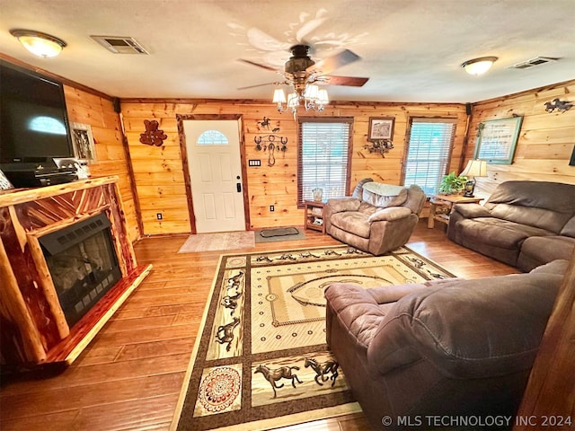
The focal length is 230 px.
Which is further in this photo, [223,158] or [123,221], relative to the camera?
[223,158]

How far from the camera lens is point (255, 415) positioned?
1.33m

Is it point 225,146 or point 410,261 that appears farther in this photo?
point 225,146

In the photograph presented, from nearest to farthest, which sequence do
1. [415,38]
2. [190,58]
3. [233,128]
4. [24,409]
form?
[24,409]
[415,38]
[190,58]
[233,128]

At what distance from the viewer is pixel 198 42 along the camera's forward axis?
73.5 inches

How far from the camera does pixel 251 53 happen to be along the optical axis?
2072 millimetres

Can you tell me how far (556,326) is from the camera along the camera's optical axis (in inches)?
21.2

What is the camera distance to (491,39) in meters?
1.89

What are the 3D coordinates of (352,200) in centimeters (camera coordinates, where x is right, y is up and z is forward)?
(115, 26, 414)

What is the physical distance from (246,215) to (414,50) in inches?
133

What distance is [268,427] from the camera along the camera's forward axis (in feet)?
4.17

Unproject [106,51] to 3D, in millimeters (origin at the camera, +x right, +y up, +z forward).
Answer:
(-1561, 1413, 2018)

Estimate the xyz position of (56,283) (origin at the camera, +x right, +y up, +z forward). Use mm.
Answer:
(-1793, -526, 1813)

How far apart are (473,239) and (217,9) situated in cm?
397

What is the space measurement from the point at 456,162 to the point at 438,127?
2.80 ft

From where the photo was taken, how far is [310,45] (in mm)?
1917

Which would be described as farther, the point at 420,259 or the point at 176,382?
the point at 420,259

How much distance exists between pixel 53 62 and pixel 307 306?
3.38 meters

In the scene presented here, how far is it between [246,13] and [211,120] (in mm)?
2710

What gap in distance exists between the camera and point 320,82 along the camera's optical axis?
7.32ft

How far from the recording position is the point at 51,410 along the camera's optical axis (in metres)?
1.39

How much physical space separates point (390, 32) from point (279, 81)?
1.47 meters

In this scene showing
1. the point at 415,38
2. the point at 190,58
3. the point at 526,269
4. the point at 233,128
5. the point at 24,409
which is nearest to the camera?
the point at 24,409
